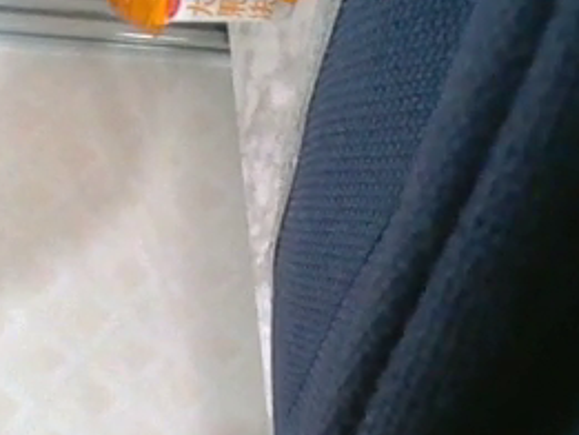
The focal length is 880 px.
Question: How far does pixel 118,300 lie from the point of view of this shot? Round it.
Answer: 71 cm.

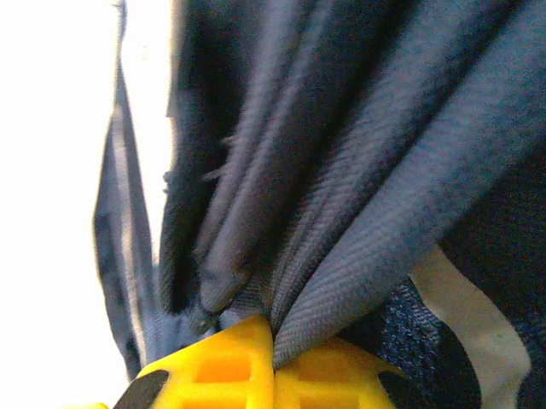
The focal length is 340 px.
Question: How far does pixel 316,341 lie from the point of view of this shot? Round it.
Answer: 7 cm.

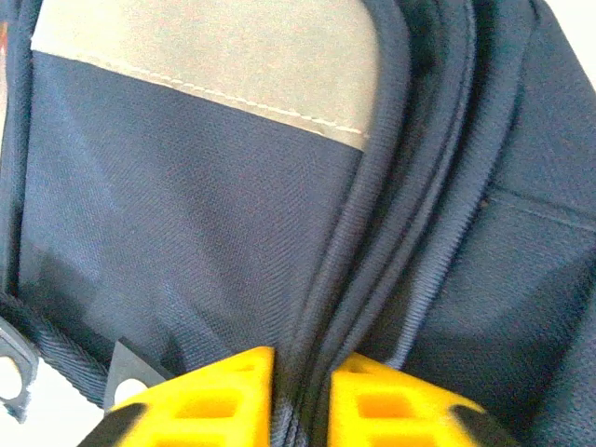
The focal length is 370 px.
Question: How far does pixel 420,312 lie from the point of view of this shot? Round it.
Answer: 8 cm.

